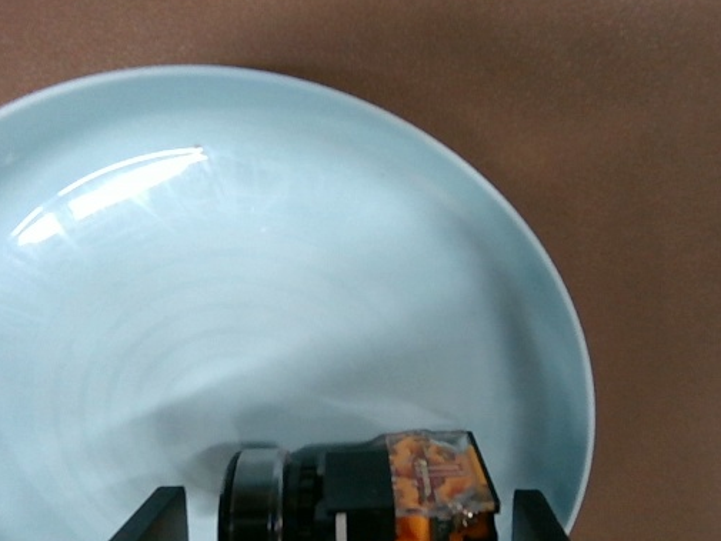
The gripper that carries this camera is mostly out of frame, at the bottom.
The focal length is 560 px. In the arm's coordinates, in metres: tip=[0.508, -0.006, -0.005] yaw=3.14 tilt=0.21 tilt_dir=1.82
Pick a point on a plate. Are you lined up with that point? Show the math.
Plate: pixel (187, 261)
Spot straight below the gripper: (349, 519)
Gap right in the picture ~ -0.036 m
Gap up in the picture ~ 0.080 m
Picture right, in the arm's axes = (cos(yaw), sin(yaw)) = (cos(3.14), sin(3.14)) = (-1.000, 0.002)
Picture up, in the arm's axes = (-sin(yaw), cos(yaw)) = (-0.002, -1.000)
Move = gap right * picture right + gap up * picture up = -0.036 * (-1.000, 0.002) + 0.080 * (-0.002, -1.000) = (0.036, -0.080) m
Target = tip + move = (0.508, -0.006) + (0.036, -0.080) = (0.544, -0.086) m
Length of the move = sqrt(0.036**2 + (-0.080)**2) = 0.088 m
Lined up (within 0.02 m)? 0.088 >= 0.02, so no
